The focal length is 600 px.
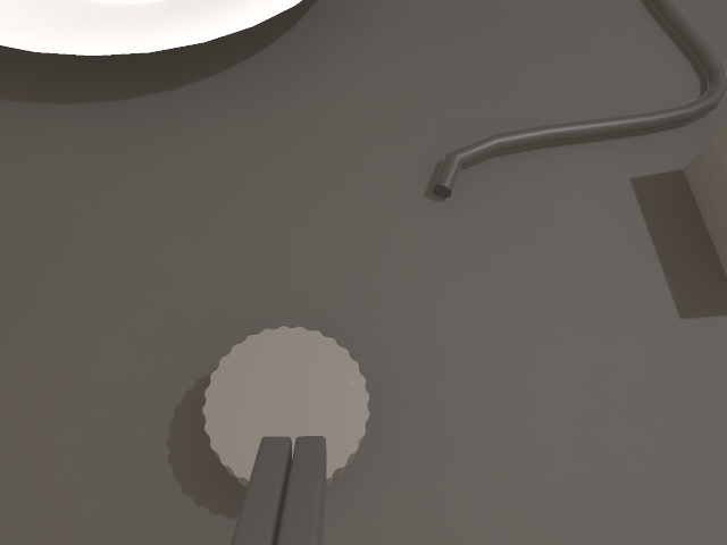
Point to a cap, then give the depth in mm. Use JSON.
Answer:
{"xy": [285, 399], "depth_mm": 142}

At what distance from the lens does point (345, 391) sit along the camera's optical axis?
144 millimetres

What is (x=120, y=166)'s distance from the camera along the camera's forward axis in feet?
0.608

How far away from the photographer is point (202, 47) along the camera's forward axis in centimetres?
21.0

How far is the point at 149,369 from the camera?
0.159 m

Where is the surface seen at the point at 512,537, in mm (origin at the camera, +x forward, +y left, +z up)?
(149, -37, -65)

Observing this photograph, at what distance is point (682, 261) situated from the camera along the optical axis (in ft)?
0.618

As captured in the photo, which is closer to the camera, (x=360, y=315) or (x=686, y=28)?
(x=360, y=315)

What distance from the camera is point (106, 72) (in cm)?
20.1

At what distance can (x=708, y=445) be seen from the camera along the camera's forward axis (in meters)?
0.163

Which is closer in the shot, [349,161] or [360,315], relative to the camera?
[360,315]

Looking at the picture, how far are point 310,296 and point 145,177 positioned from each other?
64 millimetres

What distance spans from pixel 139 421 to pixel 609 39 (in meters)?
0.211

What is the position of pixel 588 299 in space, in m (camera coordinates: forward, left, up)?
(0.180, -0.067, -0.008)

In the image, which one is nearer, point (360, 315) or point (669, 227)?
point (360, 315)

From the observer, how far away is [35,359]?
157 mm

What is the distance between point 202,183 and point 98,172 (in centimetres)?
3.2

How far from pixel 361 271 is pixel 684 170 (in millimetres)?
117
